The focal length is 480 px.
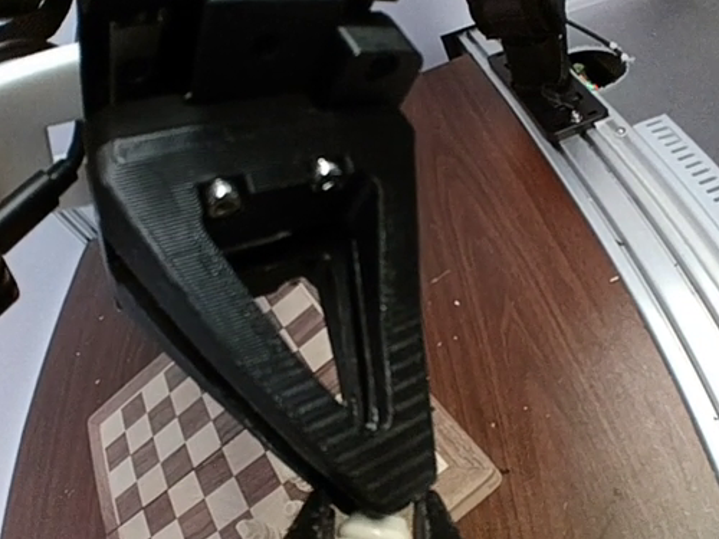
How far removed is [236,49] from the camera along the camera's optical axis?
0.077 metres

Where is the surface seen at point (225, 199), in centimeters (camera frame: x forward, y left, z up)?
(8.3, 2.4, 1.2)

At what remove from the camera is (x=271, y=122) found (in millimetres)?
90

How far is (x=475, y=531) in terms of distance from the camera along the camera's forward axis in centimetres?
25.5

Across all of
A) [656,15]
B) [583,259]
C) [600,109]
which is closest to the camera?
[583,259]

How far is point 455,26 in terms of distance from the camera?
2.082 ft

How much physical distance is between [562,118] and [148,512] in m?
0.505

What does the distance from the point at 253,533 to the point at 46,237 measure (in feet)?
2.234

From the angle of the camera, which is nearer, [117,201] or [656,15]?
[117,201]

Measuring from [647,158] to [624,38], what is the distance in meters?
0.227

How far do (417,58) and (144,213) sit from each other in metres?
0.061

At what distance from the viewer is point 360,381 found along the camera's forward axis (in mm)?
95

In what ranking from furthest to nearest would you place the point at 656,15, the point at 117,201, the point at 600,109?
1. the point at 656,15
2. the point at 600,109
3. the point at 117,201

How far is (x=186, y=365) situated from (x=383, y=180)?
0.057 m

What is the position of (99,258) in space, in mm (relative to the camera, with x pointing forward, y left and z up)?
(710, 421, 17)

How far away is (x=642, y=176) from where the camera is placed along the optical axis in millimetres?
352

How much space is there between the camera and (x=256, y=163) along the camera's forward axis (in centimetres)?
8.6

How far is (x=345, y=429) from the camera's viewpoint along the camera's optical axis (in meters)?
0.083

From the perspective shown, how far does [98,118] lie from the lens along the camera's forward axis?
0.077 meters

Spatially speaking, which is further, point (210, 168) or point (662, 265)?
point (662, 265)

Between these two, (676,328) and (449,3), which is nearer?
(676,328)

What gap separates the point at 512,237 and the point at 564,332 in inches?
3.91

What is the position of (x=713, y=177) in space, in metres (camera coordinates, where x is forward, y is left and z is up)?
(0.317, -0.288, 0.074)
